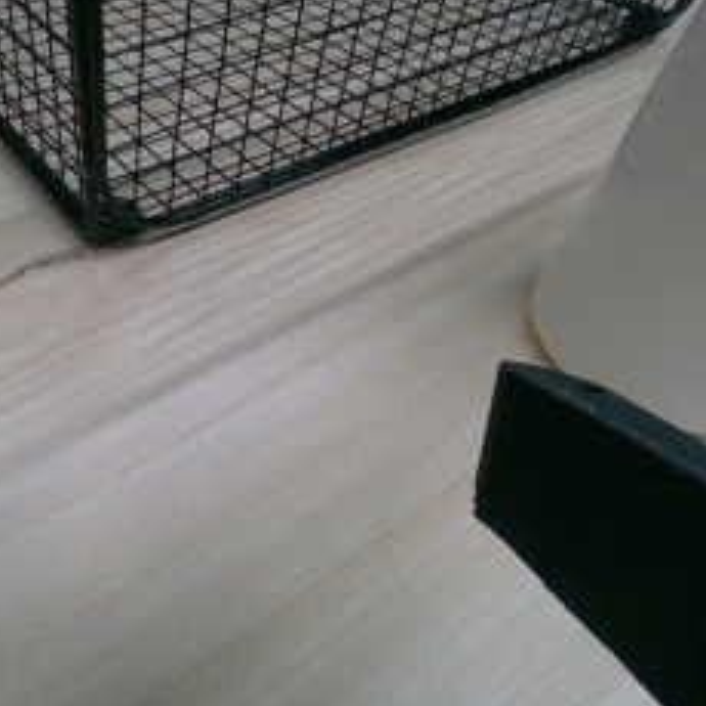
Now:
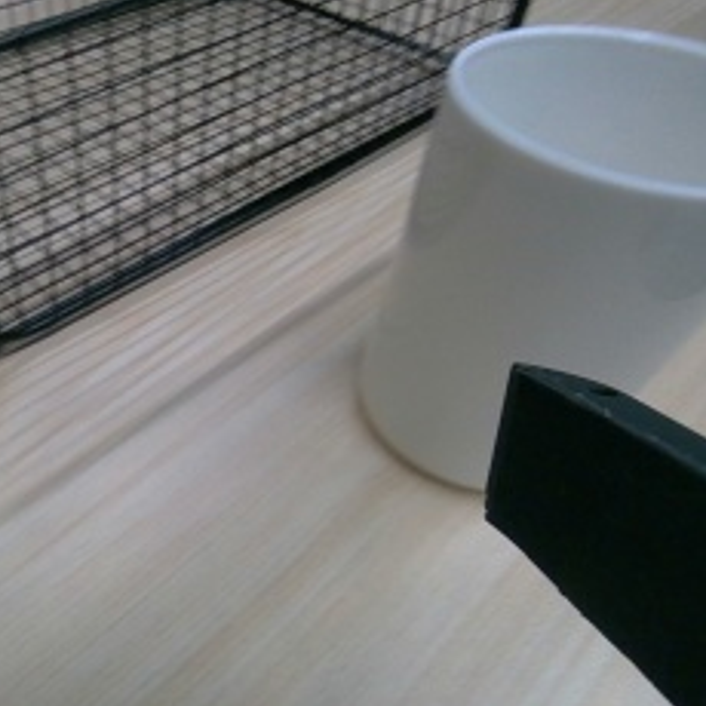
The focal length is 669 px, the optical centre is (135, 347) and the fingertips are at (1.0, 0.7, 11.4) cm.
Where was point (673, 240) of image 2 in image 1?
out of view
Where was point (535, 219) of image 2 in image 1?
out of view
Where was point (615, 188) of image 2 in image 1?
out of view
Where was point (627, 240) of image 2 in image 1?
out of view
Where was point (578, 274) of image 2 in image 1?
out of view
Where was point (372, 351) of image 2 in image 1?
[546, 280]
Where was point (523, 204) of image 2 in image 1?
out of view
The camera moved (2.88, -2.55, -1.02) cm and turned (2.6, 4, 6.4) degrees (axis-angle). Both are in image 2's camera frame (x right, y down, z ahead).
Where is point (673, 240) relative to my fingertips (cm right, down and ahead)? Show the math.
Match in image 1: out of view, so can't triangulate
Depth: about 11.6 cm
Right of the camera: about 9.5 cm
Down from the camera: about -1.9 cm
From the fingertips = (right, down, depth) - fingertips = (9.5, -1.9, 11.6) - (1.0, 0.7, 11.4) = (8.5, -2.6, 0.2) cm
Between the fingers? no
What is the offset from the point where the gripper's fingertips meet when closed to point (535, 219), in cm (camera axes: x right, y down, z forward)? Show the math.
Match in image 1: out of view, so can't triangulate
Depth: about 12.6 cm
Right of the camera = (x - centre x) * depth / focal length = (535 - 135) * 12.6 / 669 = 7.5 cm
Down from the camera = (y - centre y) * depth / focal length = (219 - 347) * 12.6 / 669 = -2.4 cm
From the fingertips = (right, down, depth) - fingertips = (7.5, -2.4, 12.6) - (1.0, 0.7, 11.4) = (6.5, -3.1, 1.2) cm
Between the fingers? no
